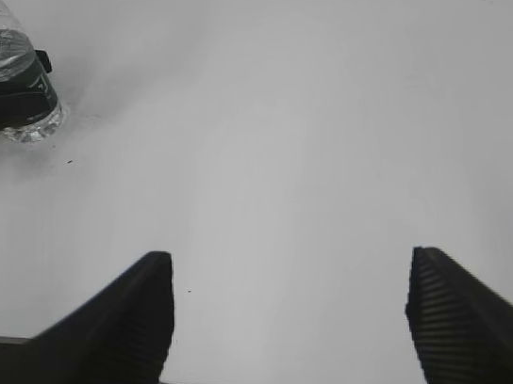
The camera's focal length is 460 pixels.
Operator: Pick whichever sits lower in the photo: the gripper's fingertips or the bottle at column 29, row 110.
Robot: the gripper's fingertips
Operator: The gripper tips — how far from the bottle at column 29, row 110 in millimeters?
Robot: 375
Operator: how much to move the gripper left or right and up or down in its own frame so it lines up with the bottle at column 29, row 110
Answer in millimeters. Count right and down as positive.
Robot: [-222, 33]
